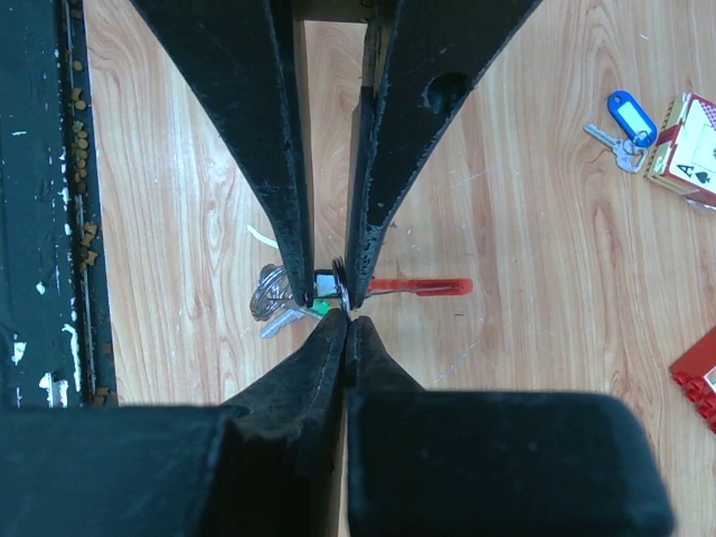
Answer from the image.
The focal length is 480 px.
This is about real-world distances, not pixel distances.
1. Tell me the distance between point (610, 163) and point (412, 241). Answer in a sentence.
Point (610, 163) and point (412, 241) sit about 16.4 centimeters from each other.
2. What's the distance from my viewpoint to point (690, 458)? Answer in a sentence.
The camera is separated from point (690, 458) by 36.0 centimeters.
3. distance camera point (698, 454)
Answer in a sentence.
The depth of point (698, 454) is 36.1 centimeters.
